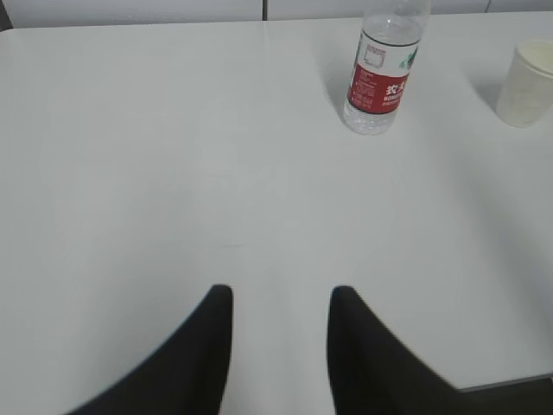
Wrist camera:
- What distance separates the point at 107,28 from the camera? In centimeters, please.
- Roughly 63.5 centimeters from the viewpoint.
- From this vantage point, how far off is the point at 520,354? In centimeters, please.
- 34.3 centimeters.
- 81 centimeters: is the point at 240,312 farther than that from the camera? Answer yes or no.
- No.
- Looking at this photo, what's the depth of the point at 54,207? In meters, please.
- Roughly 0.411 meters from the viewpoint.
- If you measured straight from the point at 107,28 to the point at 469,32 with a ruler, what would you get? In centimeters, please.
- Roughly 56.1 centimeters in a straight line.
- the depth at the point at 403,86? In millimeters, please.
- 472 millimeters.
